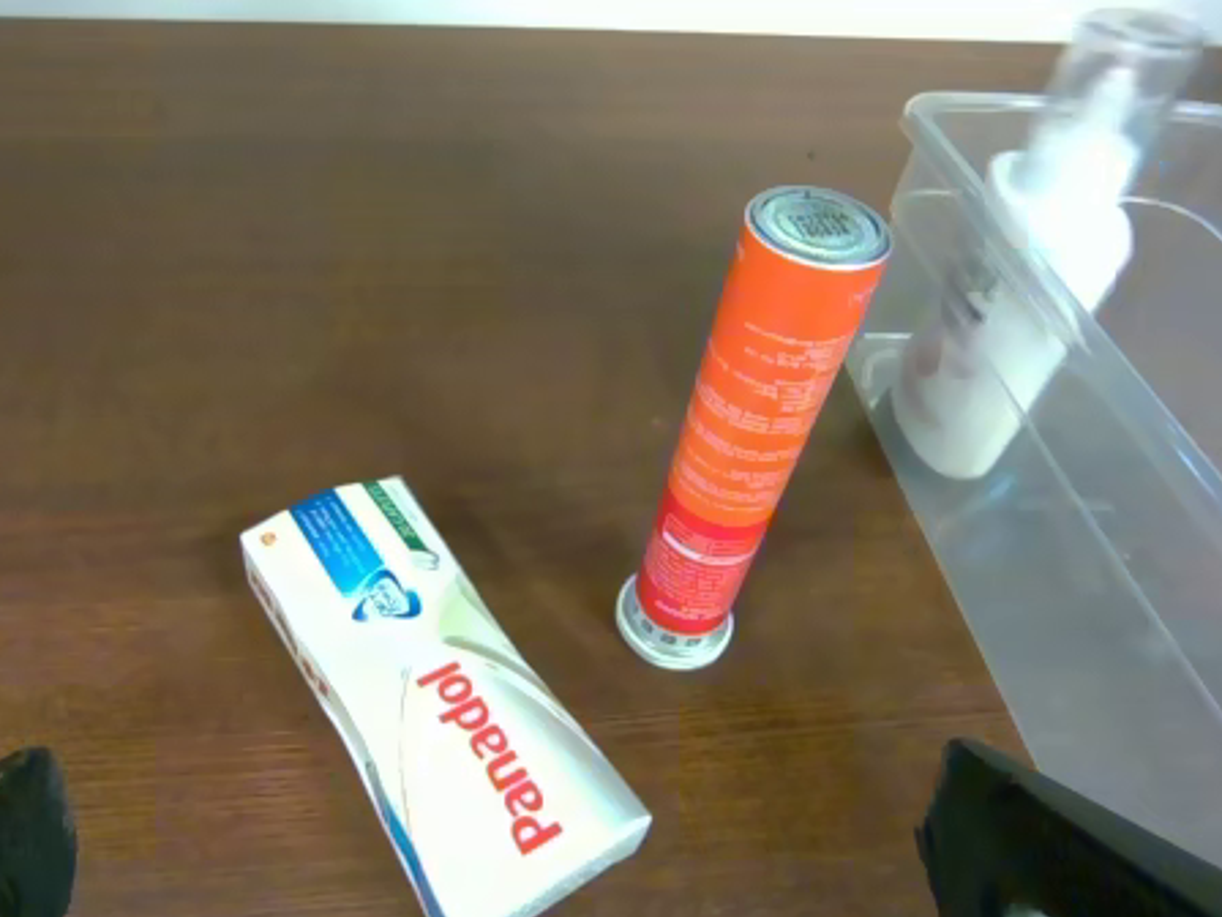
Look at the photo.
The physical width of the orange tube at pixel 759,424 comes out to 2.7 centimeters.
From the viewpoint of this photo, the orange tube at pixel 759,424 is 18.6 centimeters away.
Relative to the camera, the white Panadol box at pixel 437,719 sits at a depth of 20.7 centimeters.
